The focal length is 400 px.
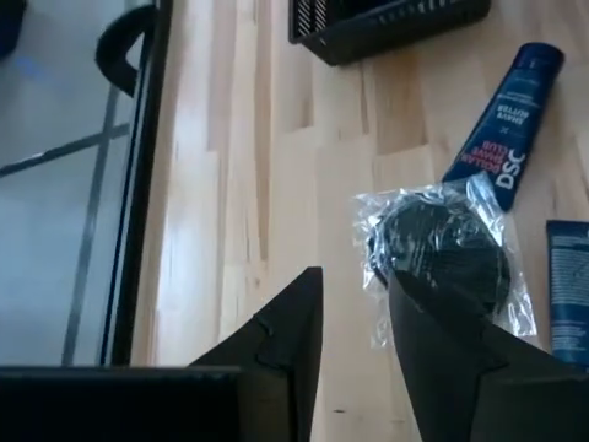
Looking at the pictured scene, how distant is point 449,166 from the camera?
268mm

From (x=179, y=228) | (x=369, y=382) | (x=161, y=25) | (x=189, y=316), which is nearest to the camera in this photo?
(x=369, y=382)

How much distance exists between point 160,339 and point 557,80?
0.359 m

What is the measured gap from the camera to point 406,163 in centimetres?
28.5

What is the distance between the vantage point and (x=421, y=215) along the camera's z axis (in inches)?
9.99

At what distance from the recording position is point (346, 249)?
0.287 metres

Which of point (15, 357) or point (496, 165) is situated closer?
point (496, 165)

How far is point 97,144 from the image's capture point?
206.2 cm

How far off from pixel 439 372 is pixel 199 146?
361mm

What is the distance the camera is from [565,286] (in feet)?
0.663

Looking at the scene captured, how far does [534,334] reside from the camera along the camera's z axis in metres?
0.214

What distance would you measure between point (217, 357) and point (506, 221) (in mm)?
230

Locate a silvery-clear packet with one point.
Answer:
(439, 247)

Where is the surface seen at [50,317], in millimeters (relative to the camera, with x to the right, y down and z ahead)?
(-1073, 426, 1809)

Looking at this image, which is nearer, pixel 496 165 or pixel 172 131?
pixel 496 165

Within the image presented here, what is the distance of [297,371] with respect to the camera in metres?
0.065

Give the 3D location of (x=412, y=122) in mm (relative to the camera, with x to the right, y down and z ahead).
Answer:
(89, -74, 293)

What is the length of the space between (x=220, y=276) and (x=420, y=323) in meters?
0.272
